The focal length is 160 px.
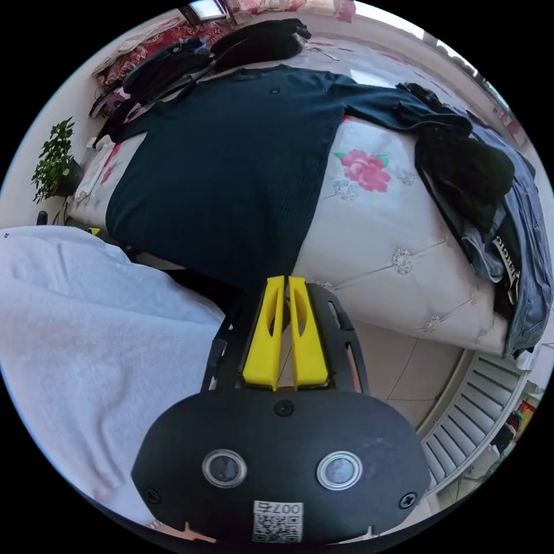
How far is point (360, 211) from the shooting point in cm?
20.2

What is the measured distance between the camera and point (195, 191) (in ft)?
0.748

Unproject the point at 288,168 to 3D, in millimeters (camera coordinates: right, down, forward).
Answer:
(17, -168, 206)

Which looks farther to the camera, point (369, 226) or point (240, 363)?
point (369, 226)

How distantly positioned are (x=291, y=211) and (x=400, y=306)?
0.213 meters

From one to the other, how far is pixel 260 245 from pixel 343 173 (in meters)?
0.172

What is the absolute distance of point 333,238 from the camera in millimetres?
206

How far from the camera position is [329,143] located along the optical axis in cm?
20.2

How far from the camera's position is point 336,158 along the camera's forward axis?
0.209m

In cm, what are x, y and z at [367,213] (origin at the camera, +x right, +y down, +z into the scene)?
(13.0, -9.9, 20.1)

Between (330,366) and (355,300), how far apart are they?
0.179m

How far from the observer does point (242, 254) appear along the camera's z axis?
22.5 centimetres

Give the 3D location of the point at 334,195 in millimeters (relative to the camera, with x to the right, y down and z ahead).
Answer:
(83, -126, 207)

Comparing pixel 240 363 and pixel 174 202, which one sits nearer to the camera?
pixel 240 363

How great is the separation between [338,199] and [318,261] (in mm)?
97

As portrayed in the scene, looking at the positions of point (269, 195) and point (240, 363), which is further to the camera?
point (269, 195)

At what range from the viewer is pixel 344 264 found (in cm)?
20.6

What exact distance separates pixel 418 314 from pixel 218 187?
0.379 metres

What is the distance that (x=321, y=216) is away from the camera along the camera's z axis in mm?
208

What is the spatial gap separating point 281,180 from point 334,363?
0.233m

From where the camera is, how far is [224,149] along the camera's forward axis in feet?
0.736
